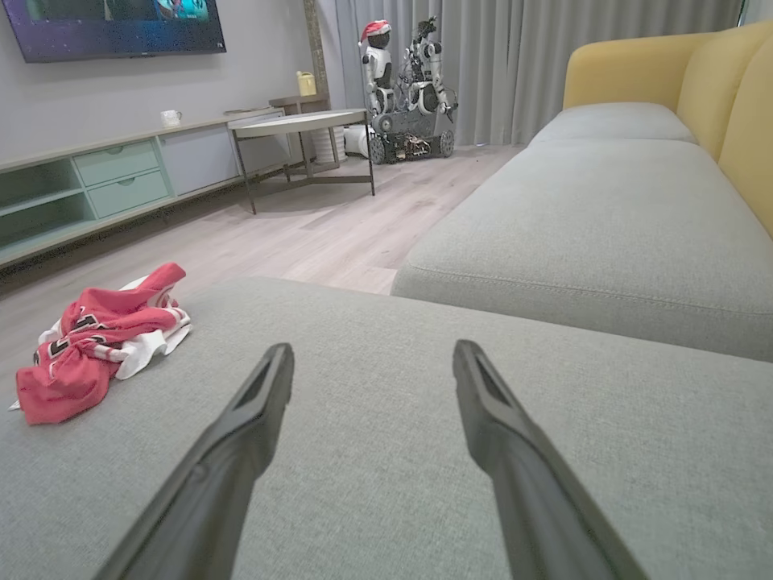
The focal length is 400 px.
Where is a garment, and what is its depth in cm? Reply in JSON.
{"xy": [81, 357], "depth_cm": 37.7}
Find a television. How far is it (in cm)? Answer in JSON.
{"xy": [67, 29], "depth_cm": 184.7}
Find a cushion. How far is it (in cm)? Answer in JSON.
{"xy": [608, 240], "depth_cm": 59.0}
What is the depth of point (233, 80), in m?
2.819
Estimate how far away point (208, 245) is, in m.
1.955
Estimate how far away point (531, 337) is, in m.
0.386
